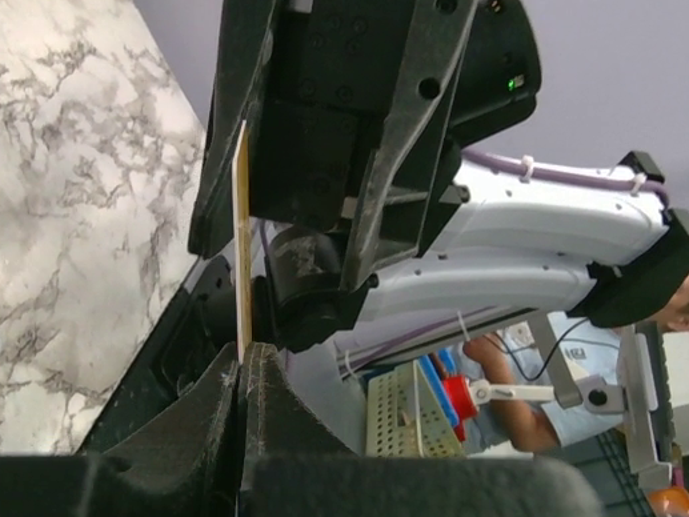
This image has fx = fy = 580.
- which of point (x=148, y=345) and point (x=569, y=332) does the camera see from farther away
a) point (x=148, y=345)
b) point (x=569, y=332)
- b
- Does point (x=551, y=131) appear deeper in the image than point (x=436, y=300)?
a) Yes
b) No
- a
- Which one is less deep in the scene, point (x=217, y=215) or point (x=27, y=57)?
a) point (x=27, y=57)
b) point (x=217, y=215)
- b
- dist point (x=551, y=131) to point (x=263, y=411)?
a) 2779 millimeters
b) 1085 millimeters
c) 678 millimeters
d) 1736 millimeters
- c
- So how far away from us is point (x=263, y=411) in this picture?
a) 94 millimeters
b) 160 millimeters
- a
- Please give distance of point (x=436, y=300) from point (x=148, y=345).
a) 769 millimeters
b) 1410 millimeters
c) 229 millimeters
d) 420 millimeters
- c
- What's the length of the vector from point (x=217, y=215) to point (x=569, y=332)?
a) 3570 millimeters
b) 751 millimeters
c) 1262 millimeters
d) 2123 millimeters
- b
